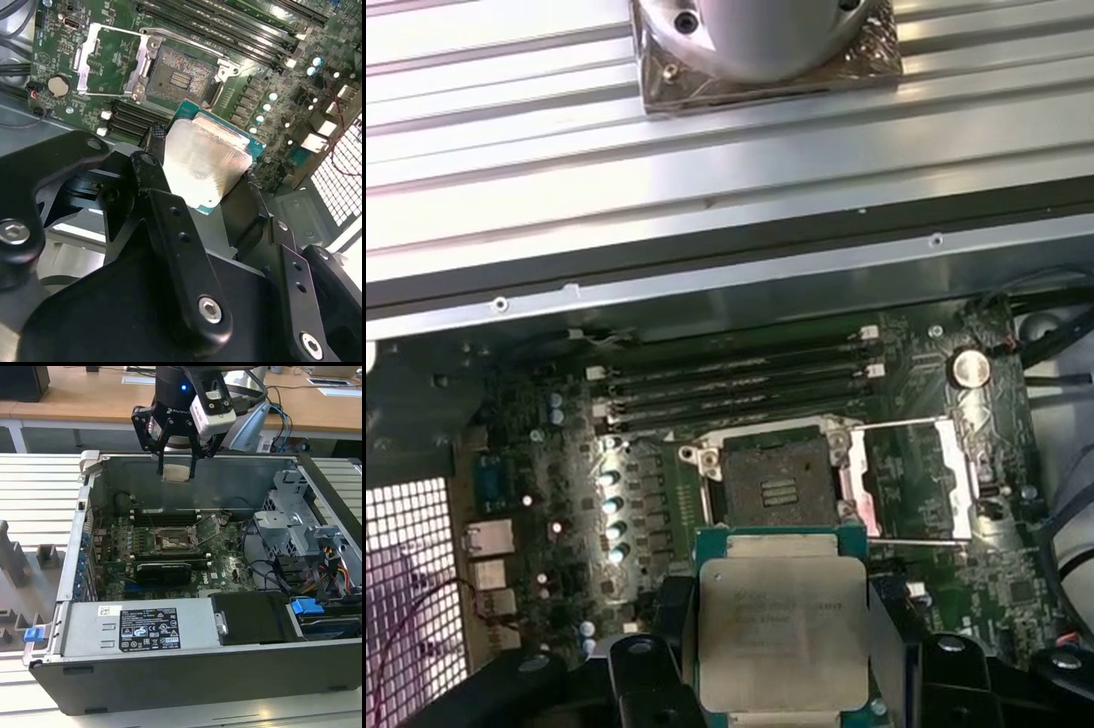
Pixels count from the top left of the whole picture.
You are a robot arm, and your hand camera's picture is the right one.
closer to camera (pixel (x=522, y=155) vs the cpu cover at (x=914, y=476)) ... cpu cover at (x=914, y=476)
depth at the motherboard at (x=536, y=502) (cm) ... 33.1
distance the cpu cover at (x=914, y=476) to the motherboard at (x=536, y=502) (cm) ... 20.7
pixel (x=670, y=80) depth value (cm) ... 36.5
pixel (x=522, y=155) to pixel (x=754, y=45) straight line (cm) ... 15.6
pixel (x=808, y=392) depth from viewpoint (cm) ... 33.0
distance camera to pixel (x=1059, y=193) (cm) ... 18.6
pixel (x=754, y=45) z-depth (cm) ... 33.4
